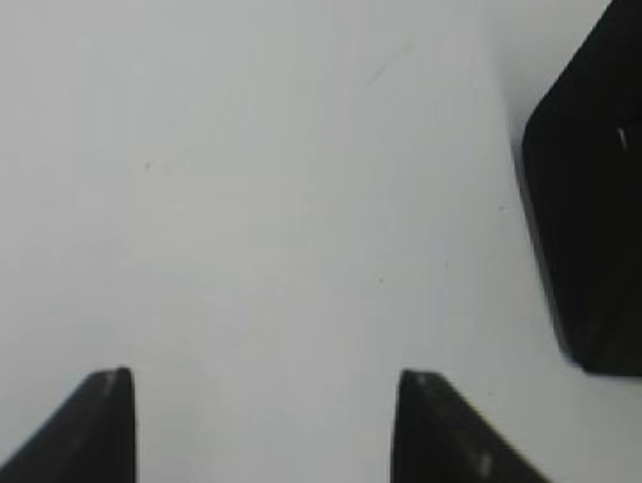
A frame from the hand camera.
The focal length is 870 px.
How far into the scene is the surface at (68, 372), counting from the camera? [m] That's 0.327 m.
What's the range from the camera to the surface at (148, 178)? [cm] Around 39.3 cm.
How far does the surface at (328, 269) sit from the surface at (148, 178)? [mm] Straight line: 93 mm.
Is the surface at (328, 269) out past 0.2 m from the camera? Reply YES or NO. YES.
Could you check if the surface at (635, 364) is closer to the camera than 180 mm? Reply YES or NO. NO.
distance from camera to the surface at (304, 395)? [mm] I'd say 339 mm.
